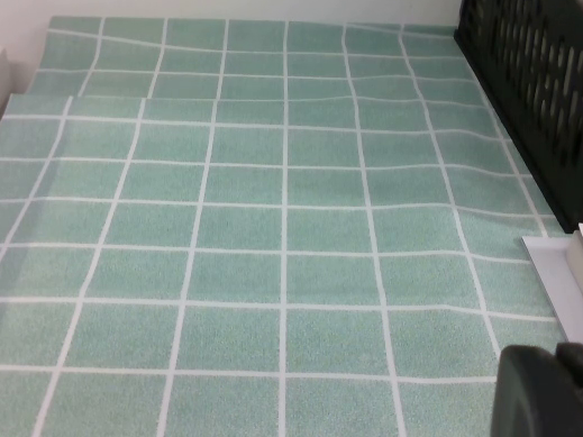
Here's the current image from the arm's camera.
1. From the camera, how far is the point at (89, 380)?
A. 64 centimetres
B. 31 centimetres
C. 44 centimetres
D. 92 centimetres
B
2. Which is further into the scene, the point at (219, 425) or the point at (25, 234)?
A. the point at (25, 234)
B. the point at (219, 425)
A
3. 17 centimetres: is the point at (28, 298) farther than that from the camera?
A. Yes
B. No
A
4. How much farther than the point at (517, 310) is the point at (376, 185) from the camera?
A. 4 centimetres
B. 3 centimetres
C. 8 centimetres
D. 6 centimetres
C
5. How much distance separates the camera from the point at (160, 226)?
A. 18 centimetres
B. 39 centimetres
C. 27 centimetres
B
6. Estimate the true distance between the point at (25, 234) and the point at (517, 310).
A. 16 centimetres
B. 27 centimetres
B
